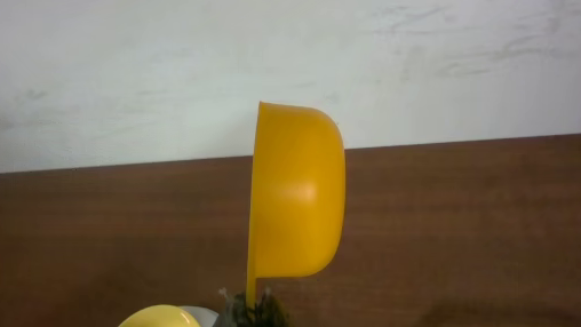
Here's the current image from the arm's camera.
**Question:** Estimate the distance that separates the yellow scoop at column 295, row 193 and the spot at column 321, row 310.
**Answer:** 35.4 cm

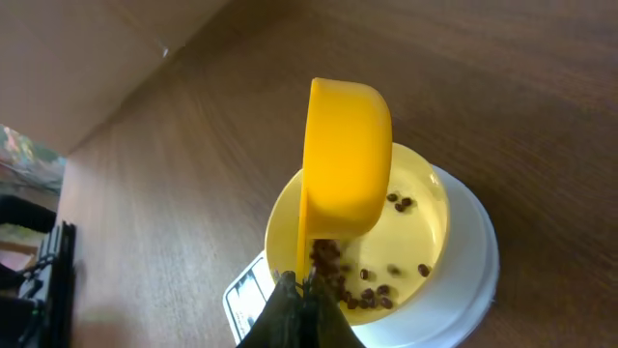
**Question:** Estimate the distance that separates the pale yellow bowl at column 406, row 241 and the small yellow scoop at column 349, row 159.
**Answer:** 12.9 cm

